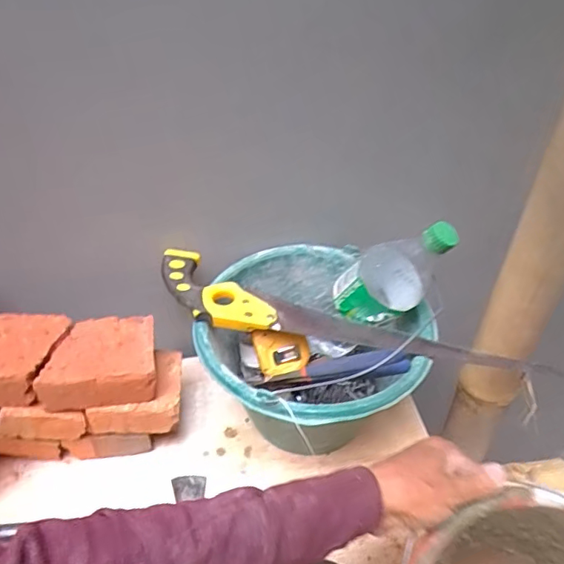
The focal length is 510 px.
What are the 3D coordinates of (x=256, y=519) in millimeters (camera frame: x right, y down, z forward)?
(-18, 163, 352)

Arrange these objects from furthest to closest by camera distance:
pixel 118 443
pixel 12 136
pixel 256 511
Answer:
pixel 118 443 > pixel 12 136 > pixel 256 511

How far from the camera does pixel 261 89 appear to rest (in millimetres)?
434

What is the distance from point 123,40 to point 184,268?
1.159ft

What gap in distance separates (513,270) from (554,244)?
55mm

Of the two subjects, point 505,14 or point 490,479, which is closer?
point 490,479

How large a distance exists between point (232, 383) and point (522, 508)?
0.289 m

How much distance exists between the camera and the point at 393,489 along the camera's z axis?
0.383m

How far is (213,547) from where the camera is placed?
33.3 centimetres

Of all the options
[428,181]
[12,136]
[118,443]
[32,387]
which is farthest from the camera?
[428,181]

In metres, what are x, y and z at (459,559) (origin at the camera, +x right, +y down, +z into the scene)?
(0.179, 0.280, 0.508)

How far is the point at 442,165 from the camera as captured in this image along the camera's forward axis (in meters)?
0.698

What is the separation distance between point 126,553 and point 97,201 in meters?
0.395

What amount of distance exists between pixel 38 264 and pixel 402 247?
0.483 meters

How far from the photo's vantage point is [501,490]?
416 millimetres

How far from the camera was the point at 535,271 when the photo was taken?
19.98 inches

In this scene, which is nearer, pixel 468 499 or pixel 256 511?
pixel 256 511

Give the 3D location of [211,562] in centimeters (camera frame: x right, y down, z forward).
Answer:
(-4.5, 18.0, 33.0)

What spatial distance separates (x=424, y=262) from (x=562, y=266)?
0.437 ft

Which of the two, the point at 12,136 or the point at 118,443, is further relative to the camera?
the point at 118,443

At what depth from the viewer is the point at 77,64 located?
35.9 centimetres

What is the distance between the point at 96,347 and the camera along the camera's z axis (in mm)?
593

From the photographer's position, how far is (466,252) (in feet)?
2.718
